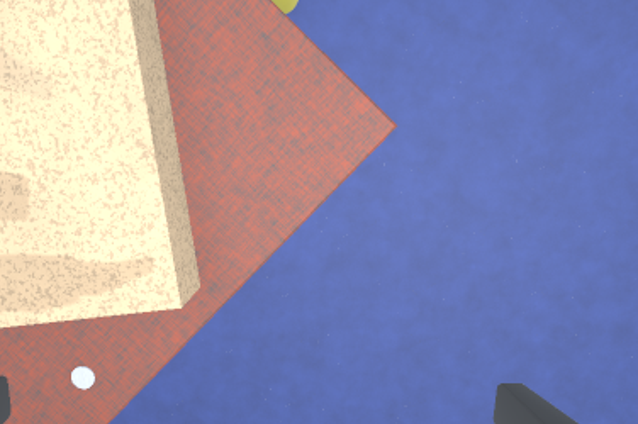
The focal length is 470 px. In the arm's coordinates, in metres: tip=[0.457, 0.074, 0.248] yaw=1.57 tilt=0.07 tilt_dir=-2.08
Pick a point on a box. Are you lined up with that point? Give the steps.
Box: at (55, 134)
Where the gripper would land: (292, 225)
Error right in the image ~ -0.169 m
Error up in the image ~ 0.071 m
Image right, in the arm's axes = (cos(yaw), sin(yaw)) = (cos(1.57), sin(1.57)) = (0.001, 1.000)
Image up, in the arm's axes = (-sin(yaw), cos(yaw)) = (-1.000, 0.001)
Move = error right * image right + error up * image up = -0.169 * (0.001, 1.000) + 0.071 * (-1.000, 0.001) = (-0.071, -0.169) m
Goal = tip + move = (0.457, 0.074) + (-0.071, -0.169) = (0.386, -0.095) m
Distance to move = sqrt((-0.071)**2 + (-0.169)**2) = 0.183 m
Lined up (within 0.02 m)? 0.183 >= 0.02, so no
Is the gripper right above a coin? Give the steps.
Coin: at (82, 377)
Where the gripper would land: (292, 225)
Error right in the image ~ -0.195 m
Error up in the image ~ -0.147 m
Image right, in the arm's axes = (cos(yaw), sin(yaw)) = (cos(1.57), sin(1.57)) = (0.001, 1.000)
Image up, in the arm's axes = (-sin(yaw), cos(yaw)) = (-1.000, 0.001)
Move = error right * image right + error up * image up = -0.195 * (0.001, 1.000) + (-0.147) * (-1.000, 0.001) = (0.147, -0.195) m
Goal = tip + move = (0.457, 0.074) + (0.147, -0.195) = (0.604, -0.121) m
Distance to move = sqrt(0.147**2 + (-0.195)**2) = 0.244 m
Lined up (within 0.02 m)? 0.244 >= 0.02, so no
